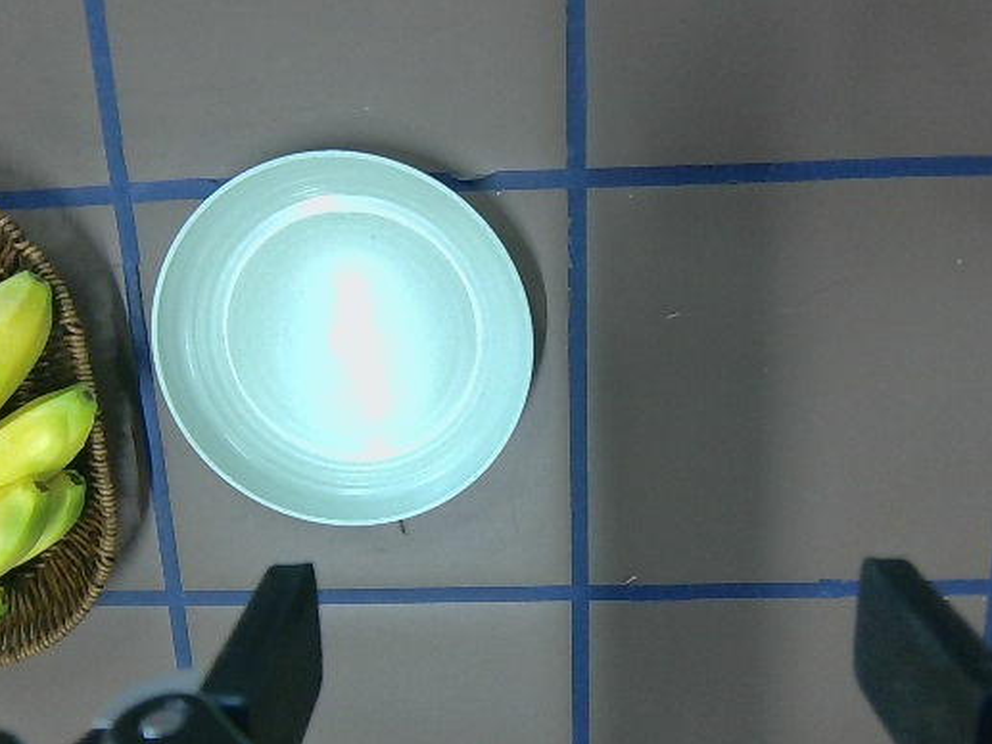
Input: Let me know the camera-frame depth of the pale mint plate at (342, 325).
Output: 475 millimeters.
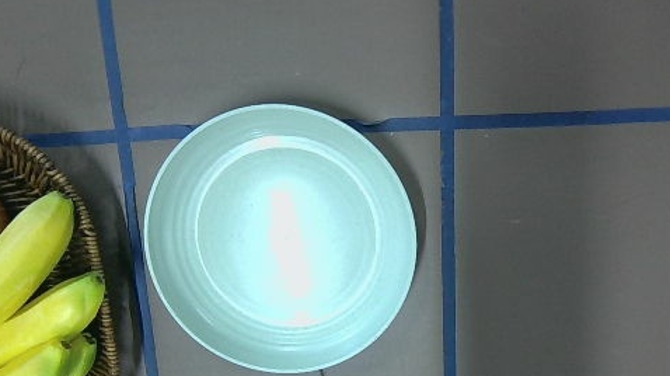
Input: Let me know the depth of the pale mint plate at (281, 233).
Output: 485 millimeters.
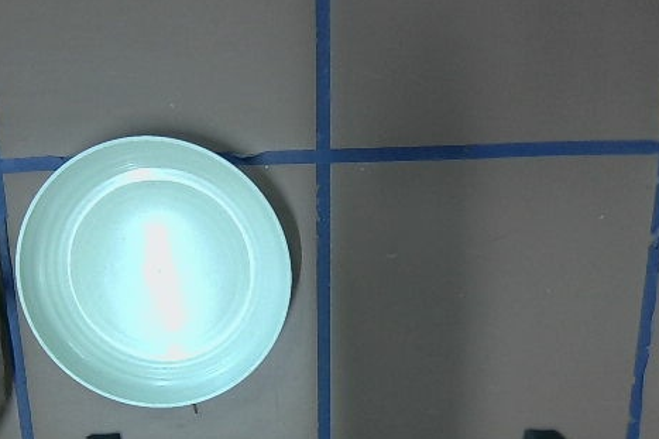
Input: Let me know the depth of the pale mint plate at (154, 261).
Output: 483 millimeters.
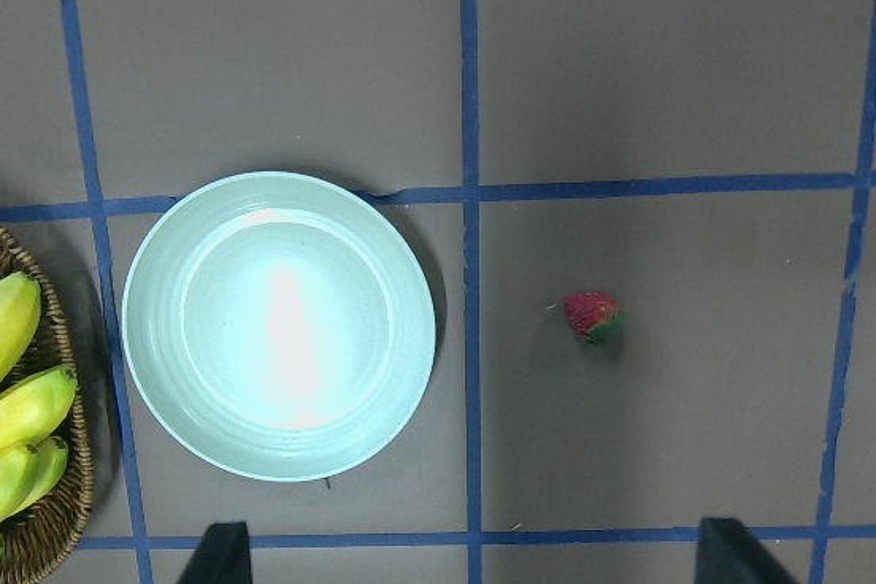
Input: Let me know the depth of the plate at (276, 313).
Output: 477 millimeters.
